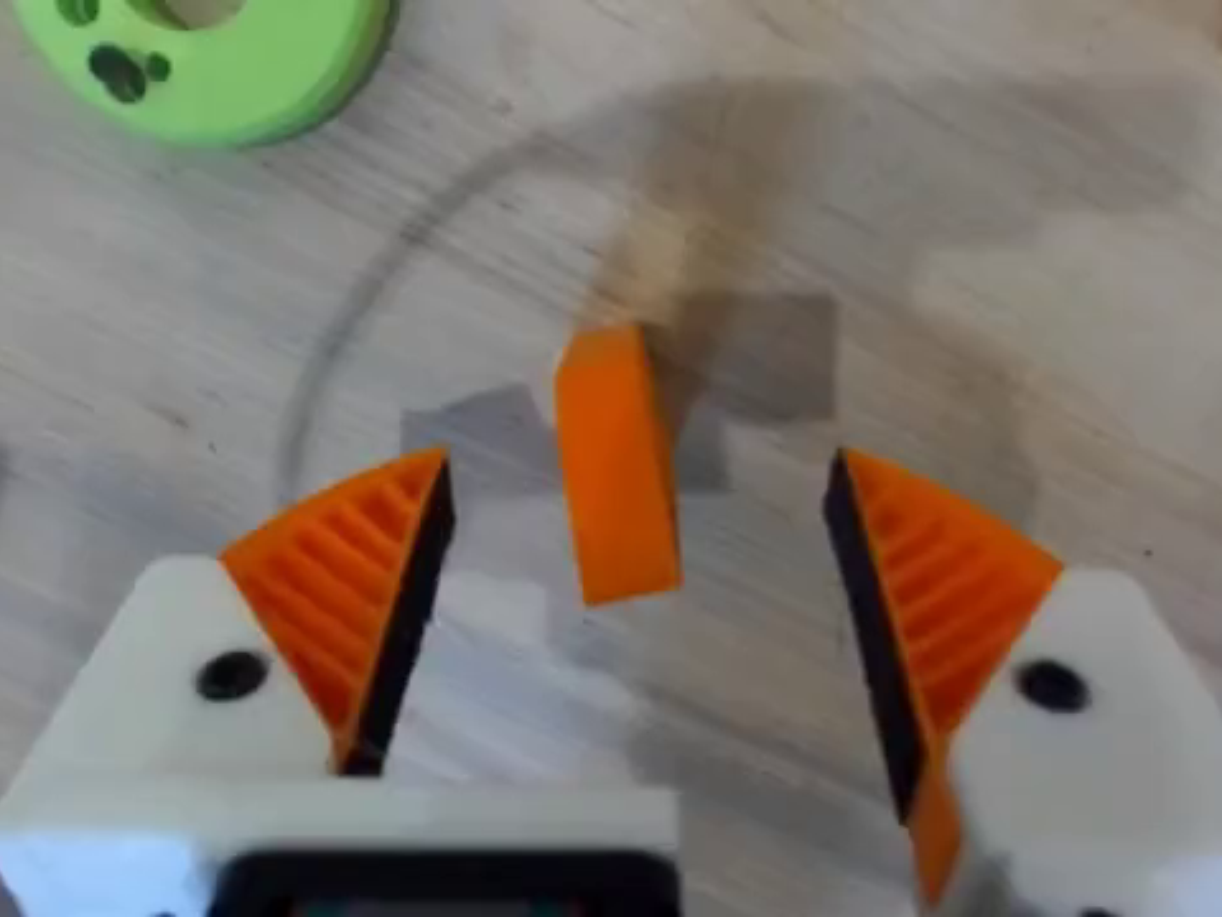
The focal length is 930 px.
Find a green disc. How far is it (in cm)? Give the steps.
Pixel: (232, 85)
Opposite edges: (59, 72), (367, 72)
Span in the image = 367 − 59 = 308 px
Actual span ≈ 7.2 cm
Distance from the camera = focal length × actual span ÷ span in the image = 930 × 7.2 ÷ 308 = 21.7 cm
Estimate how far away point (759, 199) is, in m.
0.24
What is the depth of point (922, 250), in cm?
24.8
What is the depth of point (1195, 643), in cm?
27.7
